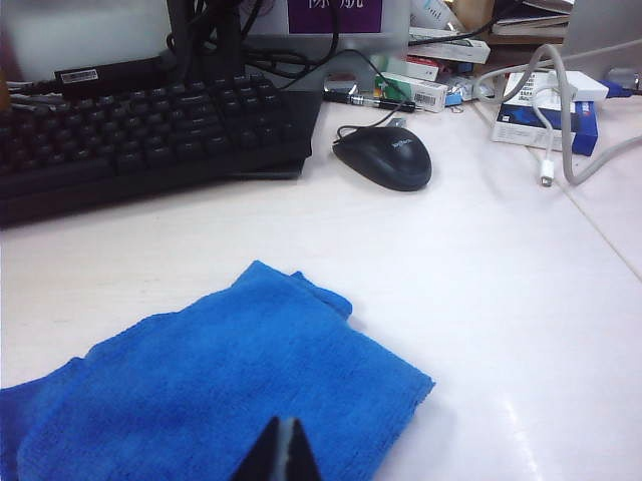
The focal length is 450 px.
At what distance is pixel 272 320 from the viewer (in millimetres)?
244

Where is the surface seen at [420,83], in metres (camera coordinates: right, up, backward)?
(0.110, 0.190, -0.549)

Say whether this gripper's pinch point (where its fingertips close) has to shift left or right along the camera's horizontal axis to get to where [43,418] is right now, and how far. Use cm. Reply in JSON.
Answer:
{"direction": "left", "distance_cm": 11.9}

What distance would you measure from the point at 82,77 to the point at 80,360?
0.411 meters

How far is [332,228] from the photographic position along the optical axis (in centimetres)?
36.0

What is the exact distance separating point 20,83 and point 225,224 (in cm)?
39.1

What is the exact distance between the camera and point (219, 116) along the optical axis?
0.426 metres

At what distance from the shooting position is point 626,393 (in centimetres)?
23.9

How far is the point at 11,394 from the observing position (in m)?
0.227

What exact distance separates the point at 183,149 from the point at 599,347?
33.5cm

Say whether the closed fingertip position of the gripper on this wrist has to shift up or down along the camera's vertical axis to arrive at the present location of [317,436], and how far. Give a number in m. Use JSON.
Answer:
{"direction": "down", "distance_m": 0.047}

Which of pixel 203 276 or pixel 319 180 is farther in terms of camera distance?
pixel 319 180

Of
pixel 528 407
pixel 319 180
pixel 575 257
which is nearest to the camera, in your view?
pixel 528 407

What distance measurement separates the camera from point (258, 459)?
8.2 centimetres

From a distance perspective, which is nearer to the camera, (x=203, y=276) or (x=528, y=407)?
(x=528, y=407)

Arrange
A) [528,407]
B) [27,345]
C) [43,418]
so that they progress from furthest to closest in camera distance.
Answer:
[27,345] > [528,407] > [43,418]

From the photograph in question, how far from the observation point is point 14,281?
0.318 meters

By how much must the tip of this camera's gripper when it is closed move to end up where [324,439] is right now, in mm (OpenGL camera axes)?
(7, -47, -102)

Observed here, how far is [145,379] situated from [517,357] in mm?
197

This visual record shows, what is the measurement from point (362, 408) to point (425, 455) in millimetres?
40

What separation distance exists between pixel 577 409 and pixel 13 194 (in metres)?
0.406

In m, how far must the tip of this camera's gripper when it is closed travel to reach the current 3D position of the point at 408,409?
0.129

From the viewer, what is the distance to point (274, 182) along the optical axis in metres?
0.421

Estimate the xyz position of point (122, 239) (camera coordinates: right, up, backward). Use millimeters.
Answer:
(-160, 1, -354)

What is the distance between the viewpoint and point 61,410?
204 millimetres

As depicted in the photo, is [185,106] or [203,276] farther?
[185,106]

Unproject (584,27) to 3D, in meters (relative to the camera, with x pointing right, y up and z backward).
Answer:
(0.317, 0.267, -0.569)
